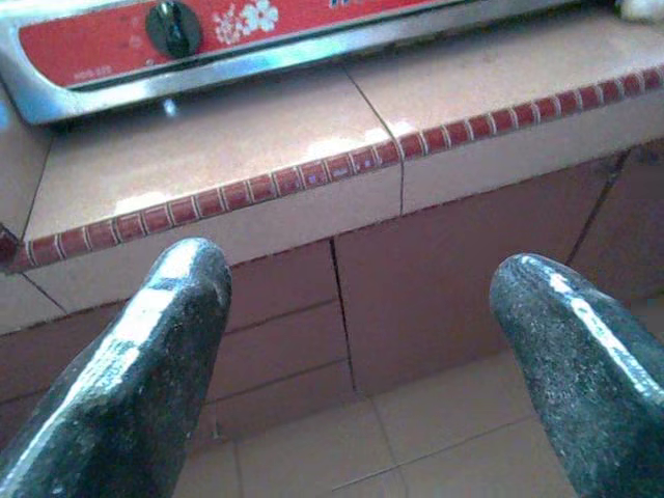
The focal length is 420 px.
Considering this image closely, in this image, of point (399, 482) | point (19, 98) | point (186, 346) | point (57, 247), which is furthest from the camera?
point (399, 482)

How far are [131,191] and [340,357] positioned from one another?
43.7 centimetres

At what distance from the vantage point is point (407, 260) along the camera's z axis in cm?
50.4

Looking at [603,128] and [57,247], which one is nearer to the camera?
[57,247]

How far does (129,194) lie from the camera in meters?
0.310

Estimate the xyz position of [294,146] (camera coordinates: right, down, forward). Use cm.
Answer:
(-3.2, -7.8, 32.7)

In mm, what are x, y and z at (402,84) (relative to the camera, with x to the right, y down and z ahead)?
(58, -144, 369)

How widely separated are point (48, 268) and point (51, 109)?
0.436 feet

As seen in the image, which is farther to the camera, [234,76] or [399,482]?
[399,482]

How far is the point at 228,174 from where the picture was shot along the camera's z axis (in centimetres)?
31.3

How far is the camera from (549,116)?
32.9 cm

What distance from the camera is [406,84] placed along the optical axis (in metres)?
0.368

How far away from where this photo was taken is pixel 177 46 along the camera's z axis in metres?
0.319

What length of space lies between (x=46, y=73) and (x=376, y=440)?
0.758m

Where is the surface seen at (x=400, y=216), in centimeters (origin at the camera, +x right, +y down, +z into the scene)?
(5.6, -2.7, 36.1)

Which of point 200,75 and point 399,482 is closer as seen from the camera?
point 200,75

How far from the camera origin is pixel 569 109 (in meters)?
0.331

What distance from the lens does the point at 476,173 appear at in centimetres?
34.9

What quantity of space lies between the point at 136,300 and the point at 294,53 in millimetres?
327

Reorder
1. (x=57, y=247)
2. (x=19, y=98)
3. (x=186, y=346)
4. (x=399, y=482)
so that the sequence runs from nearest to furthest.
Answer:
(x=186, y=346), (x=57, y=247), (x=19, y=98), (x=399, y=482)

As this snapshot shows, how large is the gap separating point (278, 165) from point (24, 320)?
0.757 ft

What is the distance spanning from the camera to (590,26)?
402mm
